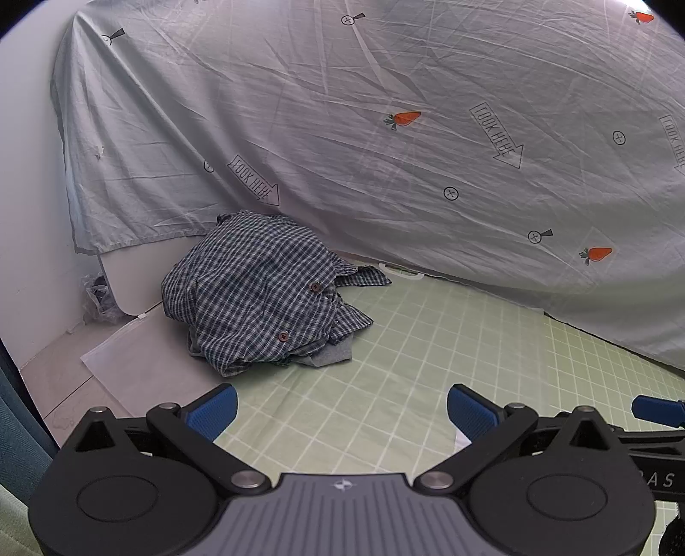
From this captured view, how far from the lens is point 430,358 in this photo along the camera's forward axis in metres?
0.456

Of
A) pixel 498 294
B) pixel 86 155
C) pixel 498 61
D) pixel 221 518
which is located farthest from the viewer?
pixel 498 294

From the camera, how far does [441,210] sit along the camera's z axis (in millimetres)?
583

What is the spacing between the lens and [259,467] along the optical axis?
0.302 meters

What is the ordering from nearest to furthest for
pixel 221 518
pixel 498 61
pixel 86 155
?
pixel 221 518
pixel 86 155
pixel 498 61

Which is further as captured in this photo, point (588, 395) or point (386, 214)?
point (386, 214)

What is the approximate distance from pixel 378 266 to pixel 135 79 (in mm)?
576

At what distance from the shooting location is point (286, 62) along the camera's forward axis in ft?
1.563

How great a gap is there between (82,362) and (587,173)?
89.9 cm

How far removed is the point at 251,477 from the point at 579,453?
77 mm

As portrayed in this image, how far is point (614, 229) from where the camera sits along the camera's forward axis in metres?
0.437

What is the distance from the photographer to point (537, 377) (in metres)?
0.434

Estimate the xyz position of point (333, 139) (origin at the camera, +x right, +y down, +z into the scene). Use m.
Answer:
(-0.011, -0.328, 0.562)

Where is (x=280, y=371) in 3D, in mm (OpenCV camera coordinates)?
(-76, 77, 415)

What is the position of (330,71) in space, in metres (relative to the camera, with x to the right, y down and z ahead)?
(-0.016, -0.455, 0.497)

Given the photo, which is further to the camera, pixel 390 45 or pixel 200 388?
pixel 390 45

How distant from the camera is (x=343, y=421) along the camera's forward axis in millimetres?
359

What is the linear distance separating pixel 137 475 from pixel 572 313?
72.0 cm

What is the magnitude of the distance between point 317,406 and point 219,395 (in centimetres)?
27.0

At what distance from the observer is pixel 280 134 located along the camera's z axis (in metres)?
0.550

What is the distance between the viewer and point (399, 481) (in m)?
0.060

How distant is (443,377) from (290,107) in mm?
537

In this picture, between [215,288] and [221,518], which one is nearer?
[221,518]
